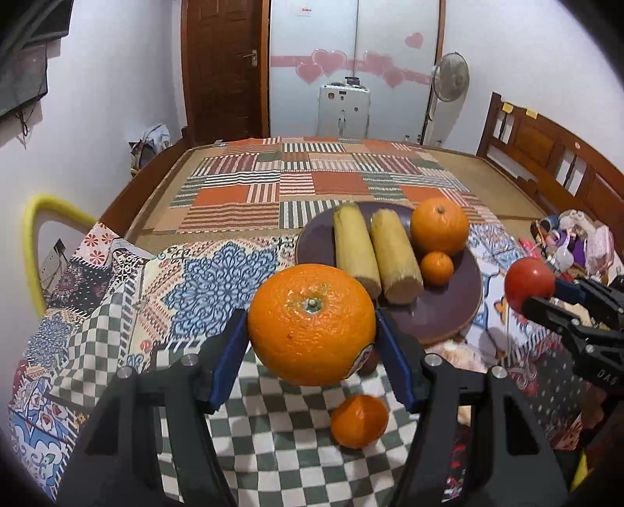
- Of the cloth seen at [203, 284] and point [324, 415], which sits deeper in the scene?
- the cloth seen at [203, 284]
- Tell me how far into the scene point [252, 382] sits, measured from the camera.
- about 14.8 cm
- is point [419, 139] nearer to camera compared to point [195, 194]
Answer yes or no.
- no
